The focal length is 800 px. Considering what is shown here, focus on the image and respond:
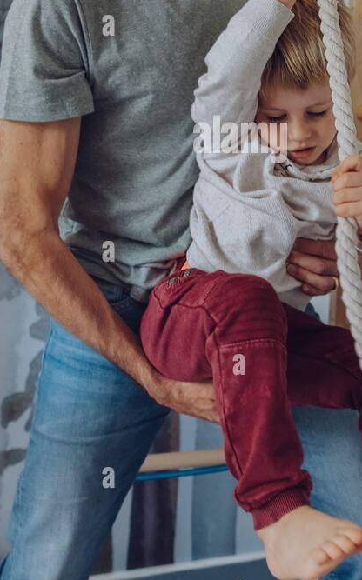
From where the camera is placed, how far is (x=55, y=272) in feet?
4.02

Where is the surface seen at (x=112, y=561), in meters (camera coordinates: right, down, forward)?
(-0.16, 0.63, 2.00)

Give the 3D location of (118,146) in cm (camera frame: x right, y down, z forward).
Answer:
(-10, -23, 130)

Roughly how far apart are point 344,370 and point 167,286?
0.28 metres

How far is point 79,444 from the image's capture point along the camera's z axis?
1293mm

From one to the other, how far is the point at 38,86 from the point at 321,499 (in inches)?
29.8

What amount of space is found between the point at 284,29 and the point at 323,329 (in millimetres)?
451

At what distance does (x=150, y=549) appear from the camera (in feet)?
6.61

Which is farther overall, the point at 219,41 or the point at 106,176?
the point at 106,176

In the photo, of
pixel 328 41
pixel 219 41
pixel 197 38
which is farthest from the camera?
pixel 197 38

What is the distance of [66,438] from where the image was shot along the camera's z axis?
1.29 meters

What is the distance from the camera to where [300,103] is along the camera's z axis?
1127 mm

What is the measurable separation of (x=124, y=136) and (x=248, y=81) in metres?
0.28

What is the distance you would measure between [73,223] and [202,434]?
788 mm

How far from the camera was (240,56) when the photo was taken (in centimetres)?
105

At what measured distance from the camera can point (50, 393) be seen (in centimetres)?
133

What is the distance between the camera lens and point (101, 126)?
4.22ft

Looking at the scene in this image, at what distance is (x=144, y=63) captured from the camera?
49.0 inches

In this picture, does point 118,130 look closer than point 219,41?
No

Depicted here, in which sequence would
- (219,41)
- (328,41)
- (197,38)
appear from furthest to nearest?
(197,38)
(219,41)
(328,41)

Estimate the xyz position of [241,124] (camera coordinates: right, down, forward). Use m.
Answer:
(0.09, -0.24, 1.15)

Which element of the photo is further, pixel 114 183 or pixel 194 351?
pixel 114 183

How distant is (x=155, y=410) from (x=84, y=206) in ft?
1.17
